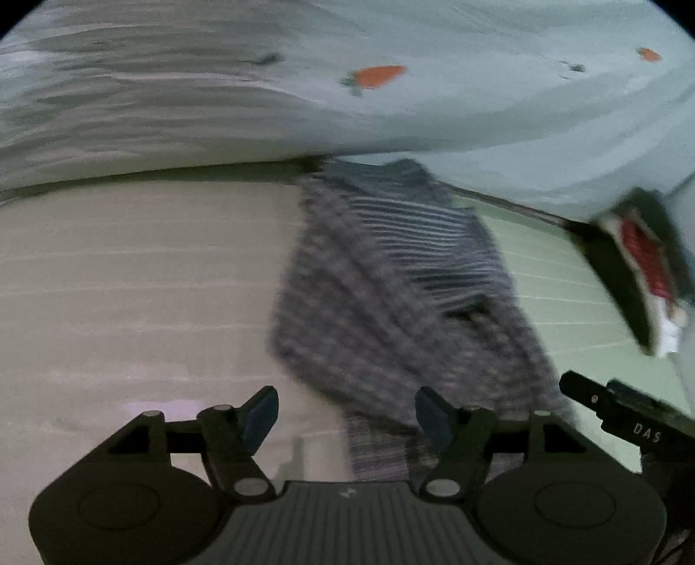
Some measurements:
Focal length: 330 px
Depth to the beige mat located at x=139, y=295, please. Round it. 25cm
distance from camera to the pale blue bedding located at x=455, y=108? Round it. 36cm
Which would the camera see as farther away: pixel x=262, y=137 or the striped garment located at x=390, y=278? pixel x=262, y=137
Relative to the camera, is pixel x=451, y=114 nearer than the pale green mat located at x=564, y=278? yep
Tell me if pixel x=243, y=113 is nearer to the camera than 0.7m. yep
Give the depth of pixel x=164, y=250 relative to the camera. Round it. 28cm
